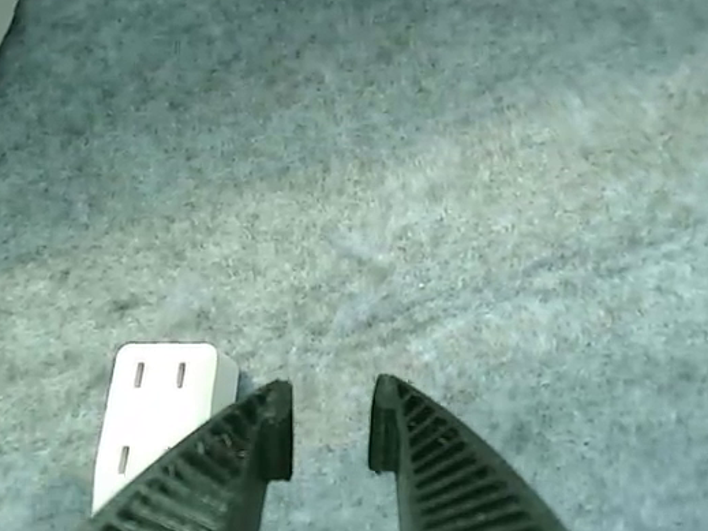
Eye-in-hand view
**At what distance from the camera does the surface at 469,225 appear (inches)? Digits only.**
7.7

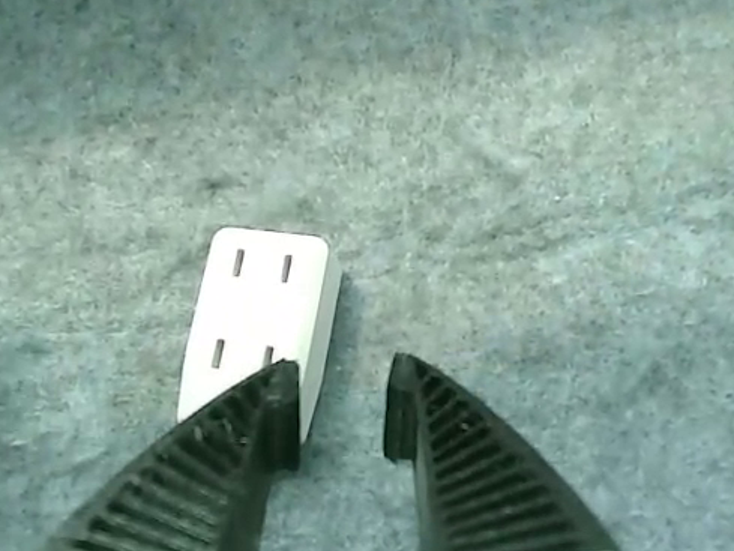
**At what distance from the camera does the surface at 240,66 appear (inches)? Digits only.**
7.7

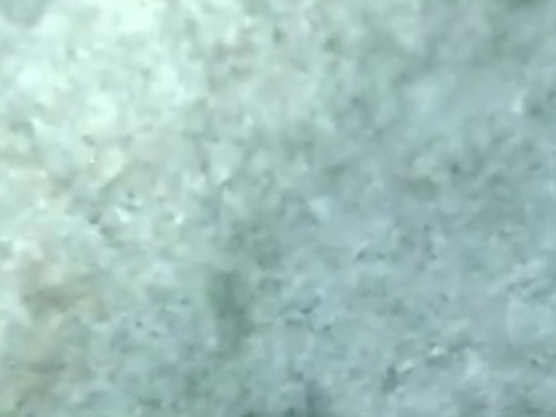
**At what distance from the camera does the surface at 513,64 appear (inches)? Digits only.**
3.8

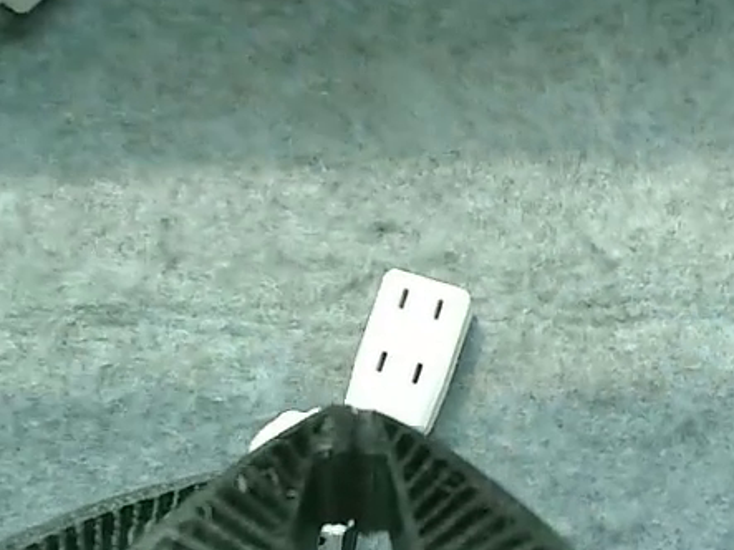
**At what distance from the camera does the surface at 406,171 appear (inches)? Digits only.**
10.8

